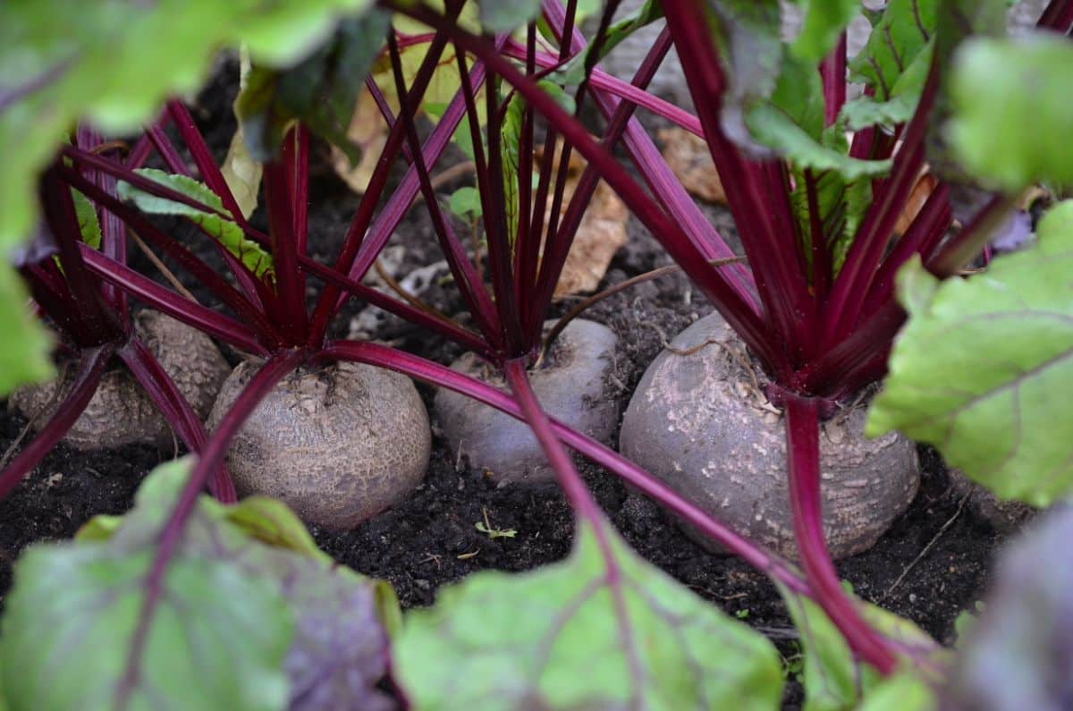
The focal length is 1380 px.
How far away does the red stem located at 578,444 sit from the point where this was shot in metres? Tell me briefly.
Answer: Somewhere near 0.450 metres.
Measure the round beet root located at 750,447 for me, longest side. (in metres) Tell me briefly.
Answer: 0.103 metres end to end.
How far is it from the crinkled green leaf located at 515,146 over to the red stem located at 578,444 in metres? Tell me briefly.
Answer: Around 0.123 metres, point to point.
